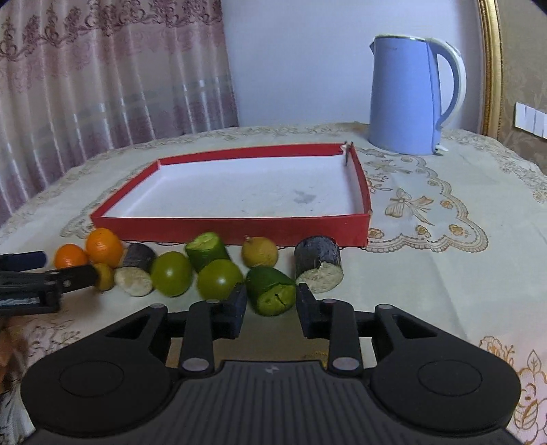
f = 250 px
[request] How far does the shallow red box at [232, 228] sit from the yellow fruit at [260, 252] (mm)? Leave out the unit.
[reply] 39
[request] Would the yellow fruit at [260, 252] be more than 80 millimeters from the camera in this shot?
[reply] yep
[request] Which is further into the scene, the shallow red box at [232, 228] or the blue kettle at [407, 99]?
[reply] blue kettle
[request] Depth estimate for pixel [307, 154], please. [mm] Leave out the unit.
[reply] 362
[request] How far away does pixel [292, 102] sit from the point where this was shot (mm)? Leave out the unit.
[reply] 1134
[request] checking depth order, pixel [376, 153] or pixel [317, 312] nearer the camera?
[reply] pixel [317, 312]
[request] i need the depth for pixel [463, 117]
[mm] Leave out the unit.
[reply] 702
